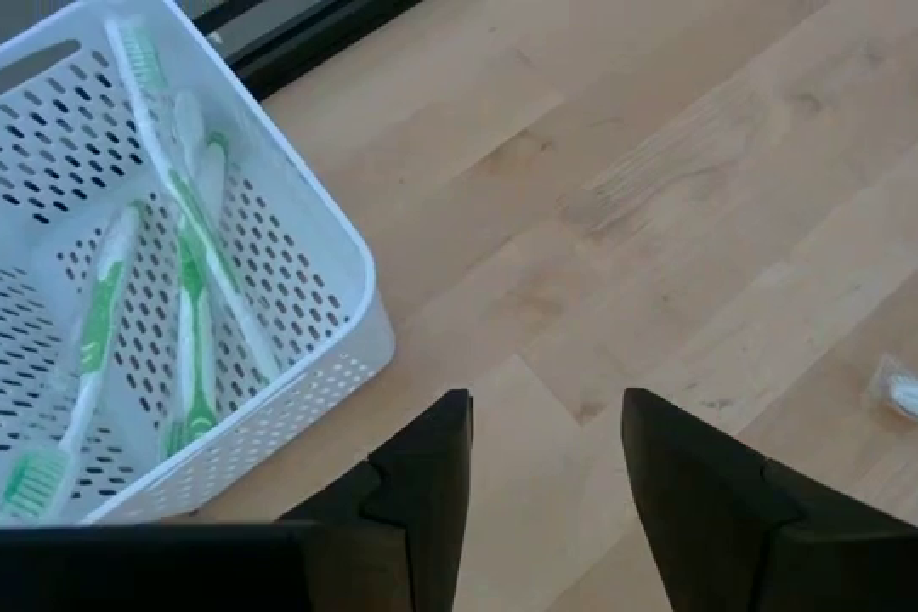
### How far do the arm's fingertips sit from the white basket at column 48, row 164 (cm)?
I estimate 28.5 centimetres.

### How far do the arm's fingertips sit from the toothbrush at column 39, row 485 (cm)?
I estimate 16.8 centimetres.

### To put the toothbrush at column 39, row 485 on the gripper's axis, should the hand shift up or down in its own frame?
You'd move down.

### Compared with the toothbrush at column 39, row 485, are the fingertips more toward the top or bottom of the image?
The fingertips are closer to the top edge than the toothbrush at column 39, row 485.

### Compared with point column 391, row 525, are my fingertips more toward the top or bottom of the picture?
The fingertips are nearer the top of the picture than point column 391, row 525.

